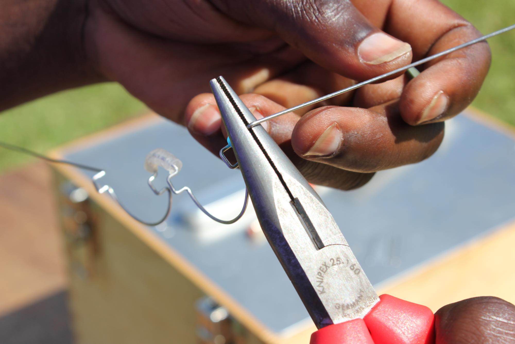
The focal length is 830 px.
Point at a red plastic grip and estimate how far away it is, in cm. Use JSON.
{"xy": [343, 333], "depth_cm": 19.4}
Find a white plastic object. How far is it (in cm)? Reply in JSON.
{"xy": [162, 161], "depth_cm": 24.4}
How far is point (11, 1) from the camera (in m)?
0.322
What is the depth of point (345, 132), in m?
0.229
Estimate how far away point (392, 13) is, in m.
0.280
